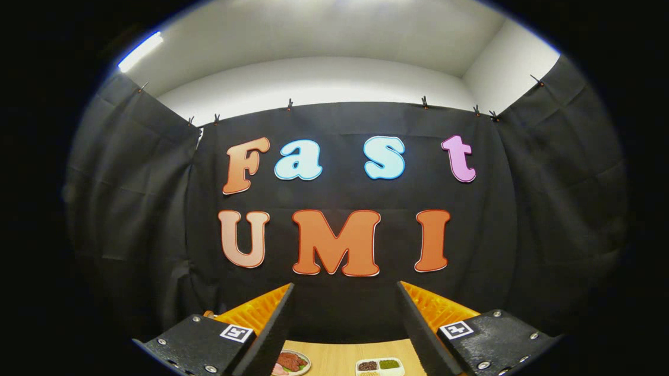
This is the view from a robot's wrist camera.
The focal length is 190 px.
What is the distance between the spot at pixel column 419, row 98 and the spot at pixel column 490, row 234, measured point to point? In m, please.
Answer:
About 1.330 m
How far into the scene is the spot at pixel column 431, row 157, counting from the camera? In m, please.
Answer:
About 0.813 m
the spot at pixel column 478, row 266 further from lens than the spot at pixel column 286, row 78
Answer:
No
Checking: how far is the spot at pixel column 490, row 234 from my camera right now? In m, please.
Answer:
About 0.673 m
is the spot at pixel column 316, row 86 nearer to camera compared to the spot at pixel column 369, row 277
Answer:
No
